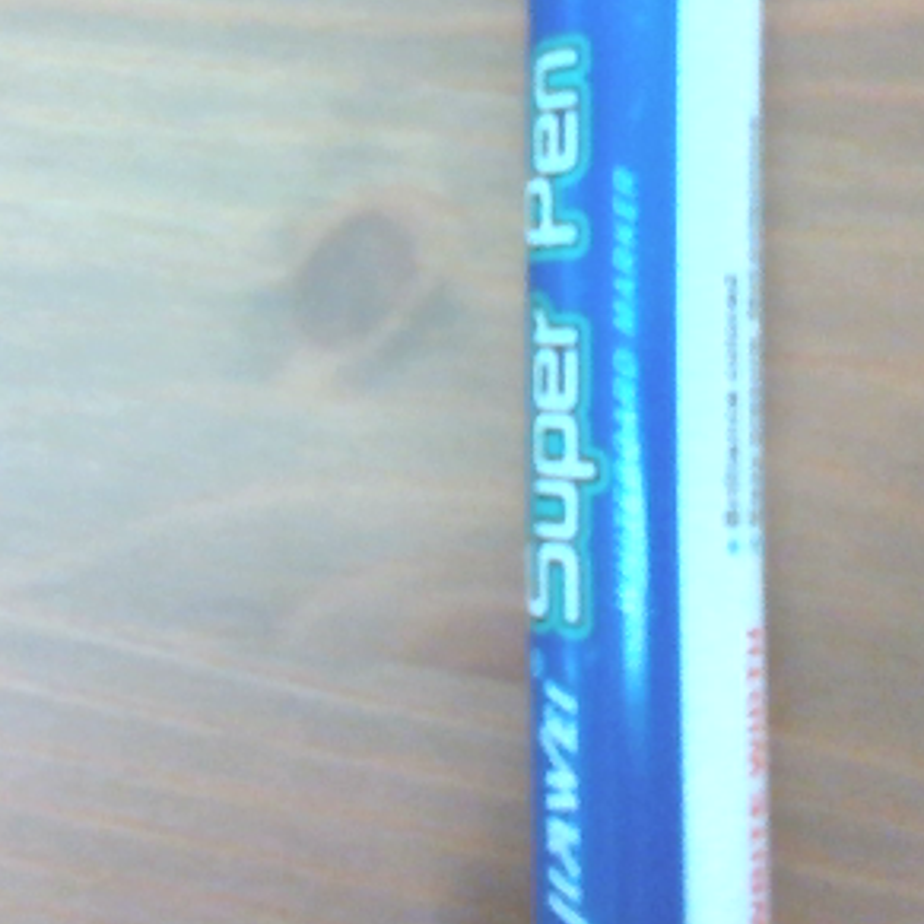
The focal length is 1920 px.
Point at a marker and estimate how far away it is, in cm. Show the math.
Position in the image: (642, 293)
Opposite edges: (528, 279), (760, 279)
Span in the image = 760 − 528 = 232 px
Actual span ≈ 1.6 cm
Distance from the camera = focal length × actual span / span in the image = 1920 × 1.6 / 232 = 13.2 cm
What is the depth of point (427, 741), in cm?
15.0
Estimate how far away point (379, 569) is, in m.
0.151
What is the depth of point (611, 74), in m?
0.135
